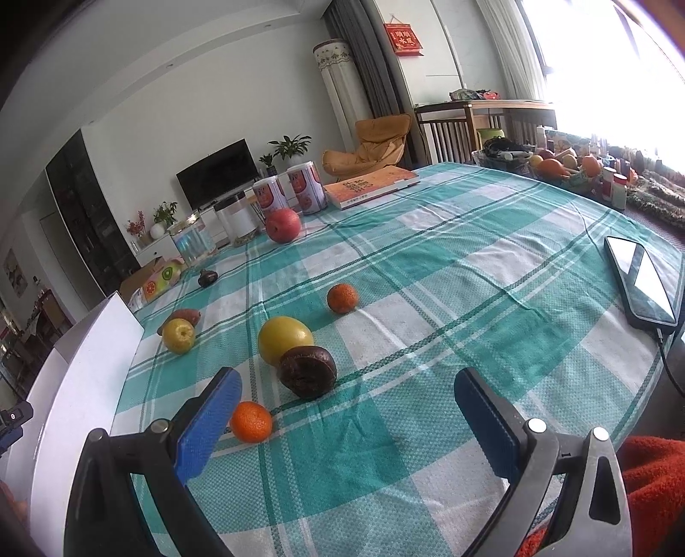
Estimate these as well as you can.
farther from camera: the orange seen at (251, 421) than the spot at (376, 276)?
no
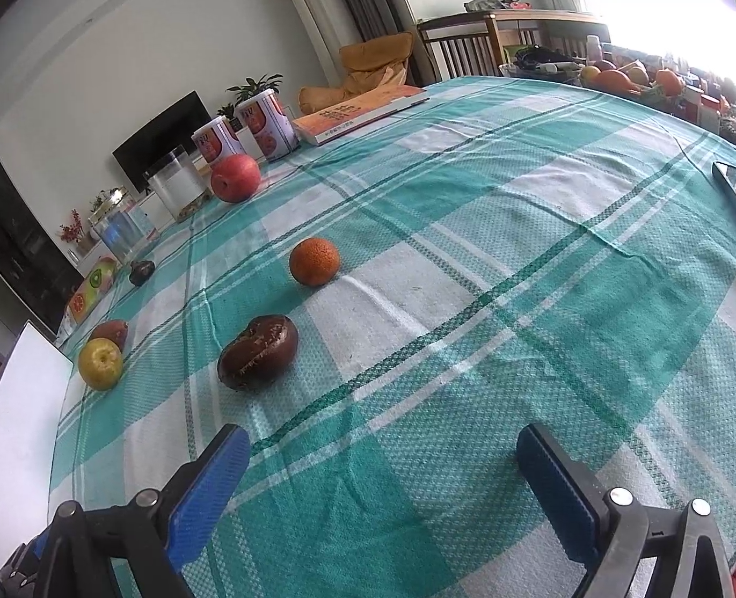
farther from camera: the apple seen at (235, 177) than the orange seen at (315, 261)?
yes
